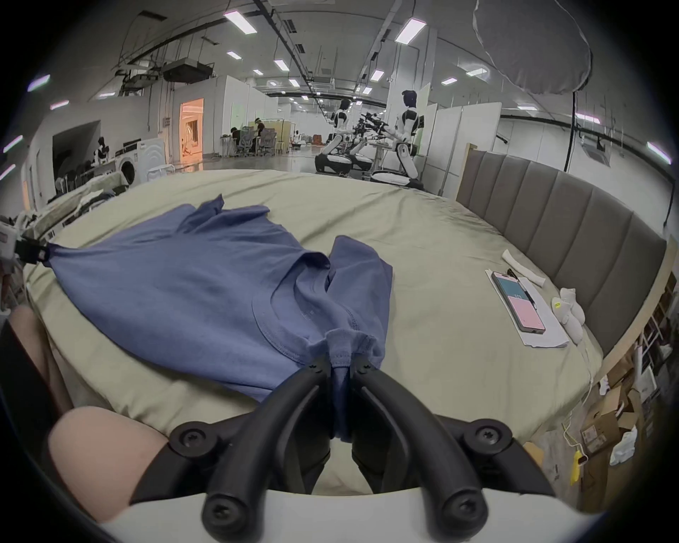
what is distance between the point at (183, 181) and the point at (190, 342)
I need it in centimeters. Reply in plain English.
The point at (183, 181) and the point at (190, 342) are 101.4 centimetres apart.
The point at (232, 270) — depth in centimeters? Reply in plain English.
The camera sees the point at (232, 270) at a depth of 23.3 centimetres.
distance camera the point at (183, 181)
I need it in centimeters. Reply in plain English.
From the viewpoint of this photo, the point at (183, 181) is 72.5 centimetres away.
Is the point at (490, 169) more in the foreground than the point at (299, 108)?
yes
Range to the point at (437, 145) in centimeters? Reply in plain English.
The point at (437, 145) appears at a camera distance of 311.8 centimetres.
